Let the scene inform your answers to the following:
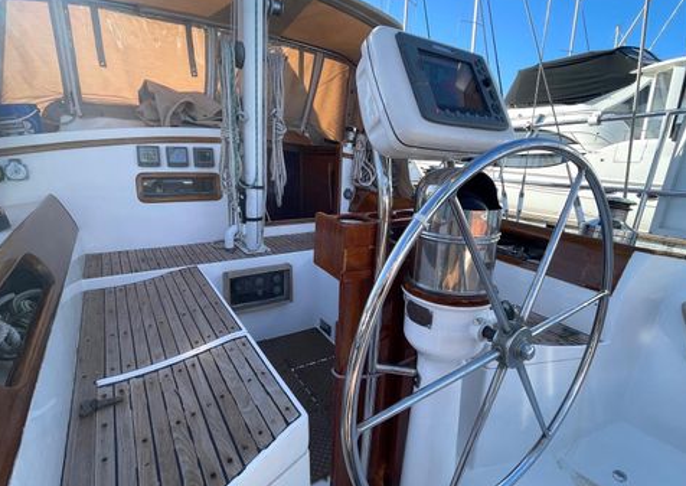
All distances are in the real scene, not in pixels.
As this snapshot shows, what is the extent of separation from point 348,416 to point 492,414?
3.13ft

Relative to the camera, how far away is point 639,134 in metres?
4.99

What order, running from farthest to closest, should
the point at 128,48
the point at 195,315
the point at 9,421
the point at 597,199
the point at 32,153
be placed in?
the point at 128,48, the point at 32,153, the point at 195,315, the point at 597,199, the point at 9,421

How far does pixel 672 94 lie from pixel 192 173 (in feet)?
18.3

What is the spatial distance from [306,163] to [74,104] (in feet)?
6.98

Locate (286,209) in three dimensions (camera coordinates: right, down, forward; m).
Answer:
(-0.65, -0.38, 4.11)

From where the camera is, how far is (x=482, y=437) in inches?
54.4

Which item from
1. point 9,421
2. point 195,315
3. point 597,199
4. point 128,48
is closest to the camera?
point 9,421

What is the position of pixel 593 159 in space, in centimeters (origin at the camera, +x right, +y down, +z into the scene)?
(379, -127, 563)

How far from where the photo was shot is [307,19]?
3003 millimetres

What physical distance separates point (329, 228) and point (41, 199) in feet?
7.34

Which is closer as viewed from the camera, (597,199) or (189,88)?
(597,199)

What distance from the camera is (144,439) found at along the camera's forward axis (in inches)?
39.3

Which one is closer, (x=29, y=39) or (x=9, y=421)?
(x=9, y=421)

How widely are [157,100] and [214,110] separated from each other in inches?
16.7

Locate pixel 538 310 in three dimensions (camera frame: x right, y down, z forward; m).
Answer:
(0.96, 0.33, 1.83)

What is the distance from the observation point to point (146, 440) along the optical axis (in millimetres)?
994

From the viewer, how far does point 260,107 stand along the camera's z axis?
7.70ft

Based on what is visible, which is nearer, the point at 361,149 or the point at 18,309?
the point at 18,309

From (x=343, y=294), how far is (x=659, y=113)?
303 centimetres

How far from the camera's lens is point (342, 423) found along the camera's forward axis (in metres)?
0.64

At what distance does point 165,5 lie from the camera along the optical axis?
269 cm

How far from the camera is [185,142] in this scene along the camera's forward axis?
271 centimetres
